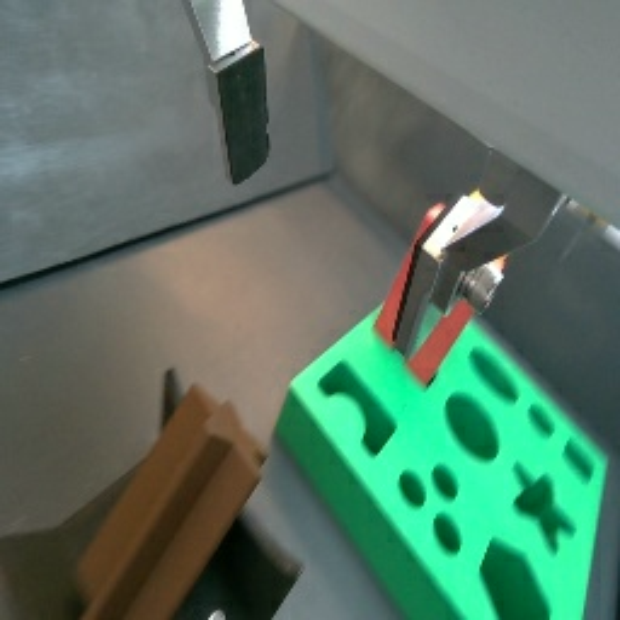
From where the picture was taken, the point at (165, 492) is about 18.0 centimeters away.
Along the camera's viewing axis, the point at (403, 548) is 25.6 centimeters out.
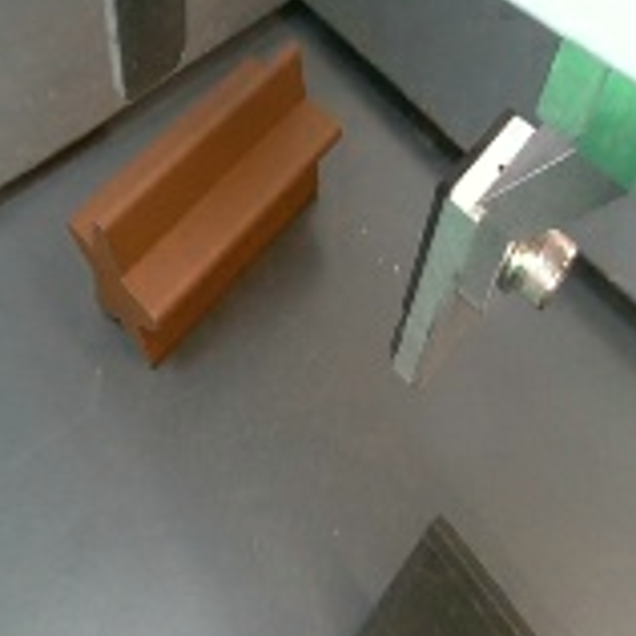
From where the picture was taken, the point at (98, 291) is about 24.0 centimeters away.
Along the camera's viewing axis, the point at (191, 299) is 23.9 centimeters out.
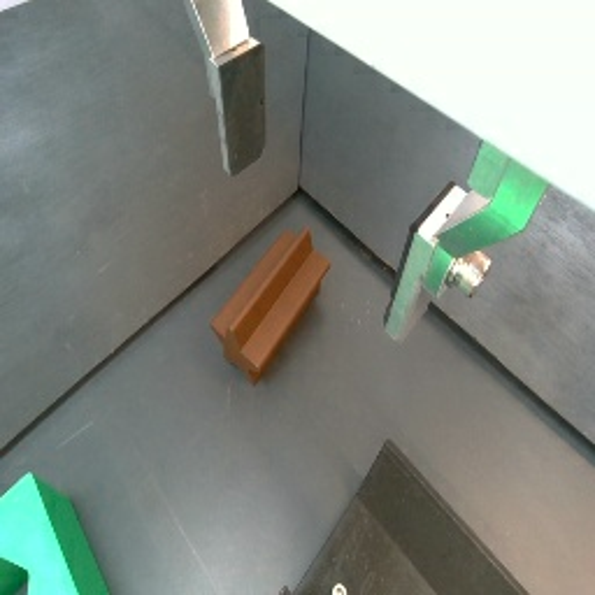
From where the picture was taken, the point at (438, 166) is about 33.2 centimeters away.
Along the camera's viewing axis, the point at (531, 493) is 26.7 centimeters out.
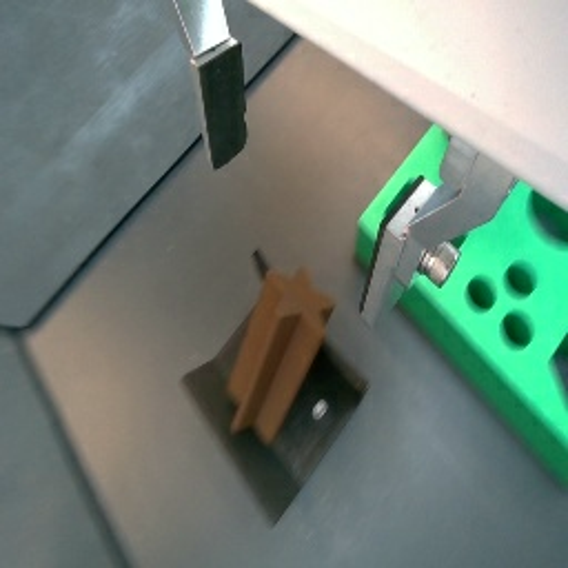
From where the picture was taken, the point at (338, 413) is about 30.5 centimeters away.
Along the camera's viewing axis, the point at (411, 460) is 29.4 centimeters out.
